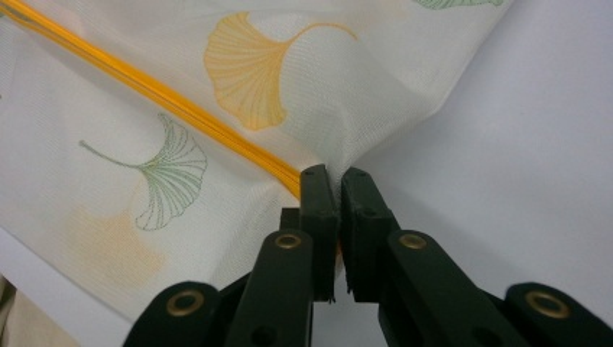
Query: Estimate the distance between the camera and the zipper located at [166, 99]. Tell me briefly.
Result: 15.8 centimetres, roughly.
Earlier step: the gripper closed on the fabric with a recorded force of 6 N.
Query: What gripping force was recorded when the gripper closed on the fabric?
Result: The recorded gripping force was 6 N.
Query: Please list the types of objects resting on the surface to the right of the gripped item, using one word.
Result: None
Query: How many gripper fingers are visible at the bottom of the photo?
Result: There are two gripper fingers visible.
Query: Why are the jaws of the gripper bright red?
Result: They are not red; they are black.
